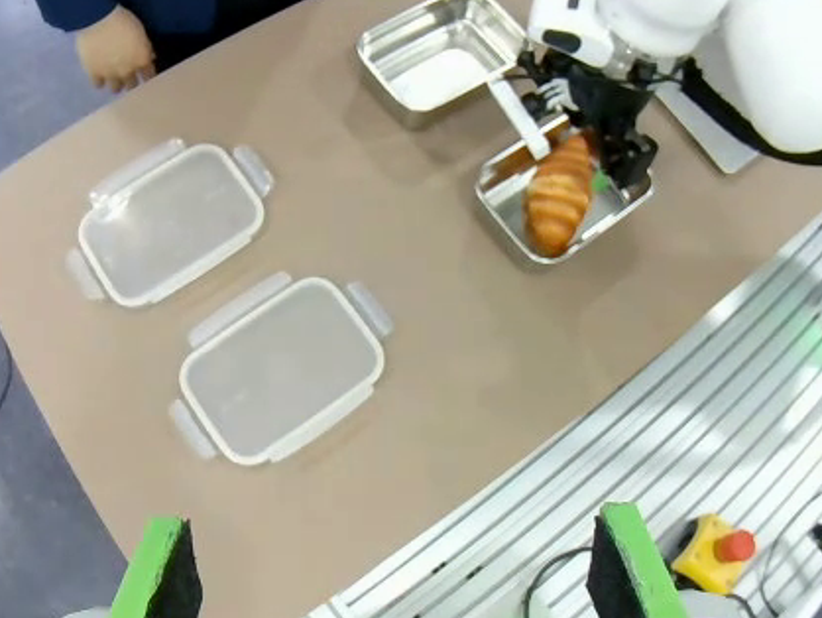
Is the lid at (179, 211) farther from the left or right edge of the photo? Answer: right
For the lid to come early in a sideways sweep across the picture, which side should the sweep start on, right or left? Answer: left
